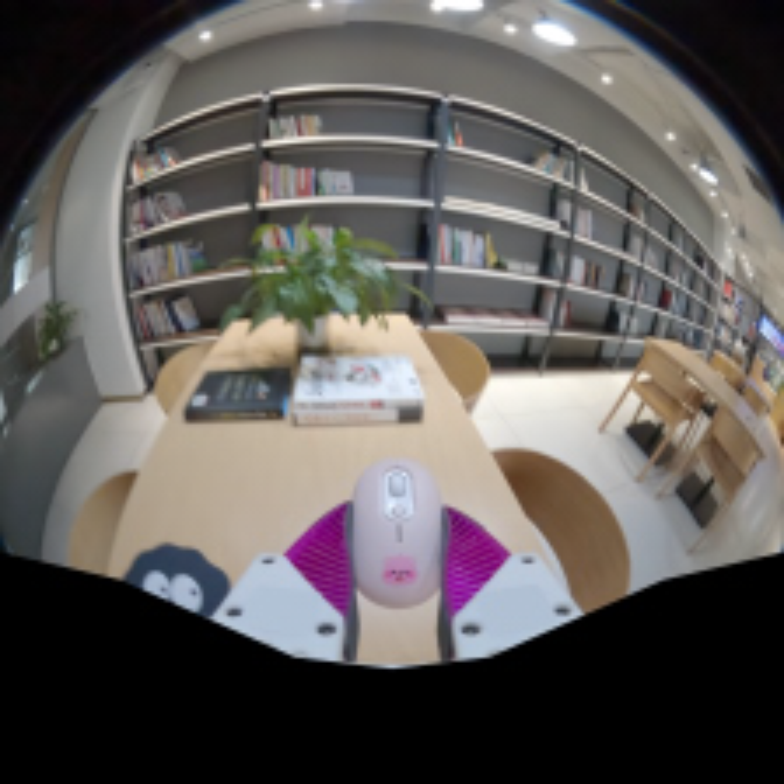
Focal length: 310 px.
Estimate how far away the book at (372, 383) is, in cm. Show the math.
Actual span ~ 26.8 cm
Opposite edges: (295, 383), (418, 383)
Span in the image = 418 - 295 = 123 px
Distance = focal length * actual span / span in the image = 310 * 26.8 / 123 = 67.5 cm
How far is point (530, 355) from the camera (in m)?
2.676
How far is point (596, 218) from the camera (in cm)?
198.9
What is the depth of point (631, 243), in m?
2.060
